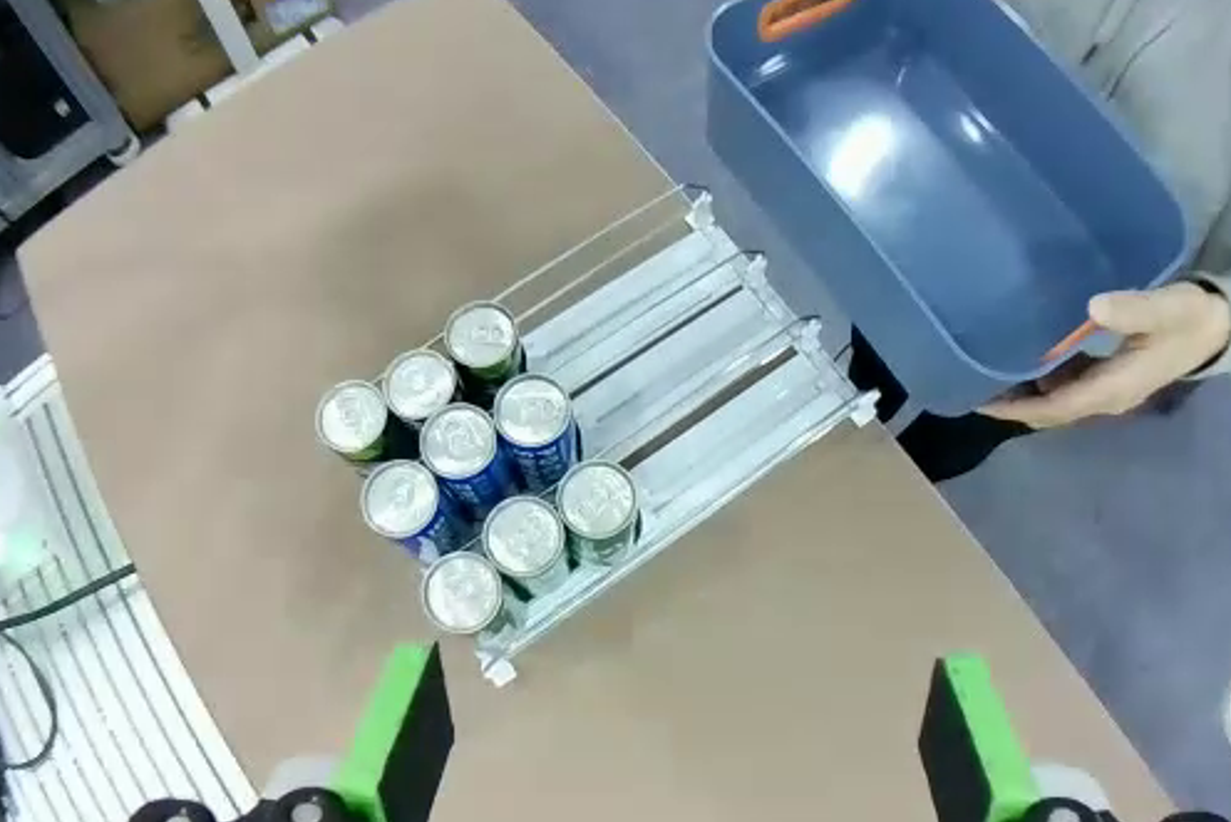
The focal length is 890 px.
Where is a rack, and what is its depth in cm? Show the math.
Pixel: (698, 381)
Opposite edges: (505, 294), (680, 536)
Apparent size = √((680 - 505)² + (536 - 294)²) = 299 px
Real size ≈ 25.9 cm
Distance = focal length · real size / apparent size = 890 · 25.9 / 299 = 77.1 cm
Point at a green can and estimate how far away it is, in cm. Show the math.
Pixel: (599, 497)
Opposite edges: (559, 512), (639, 512)
Apparent size = 639 - 559 = 80 px
Real size ≈ 5.1 cm
Distance = focal length · real size / apparent size = 890 · 5.1 / 80 = 56.7 cm
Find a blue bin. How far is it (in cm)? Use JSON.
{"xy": [961, 194], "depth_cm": 56.7}
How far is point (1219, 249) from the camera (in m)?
0.547
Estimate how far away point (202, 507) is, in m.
0.694
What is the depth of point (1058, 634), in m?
1.605
